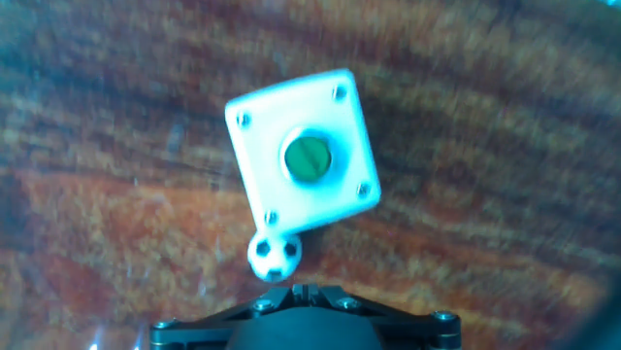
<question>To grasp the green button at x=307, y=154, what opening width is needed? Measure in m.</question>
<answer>0.023</answer>
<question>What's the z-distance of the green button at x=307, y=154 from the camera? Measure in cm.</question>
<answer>21.9</answer>
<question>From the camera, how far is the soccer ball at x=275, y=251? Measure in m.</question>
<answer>0.277</answer>
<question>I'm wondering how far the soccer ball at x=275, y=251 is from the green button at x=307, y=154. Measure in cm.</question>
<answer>8.5</answer>
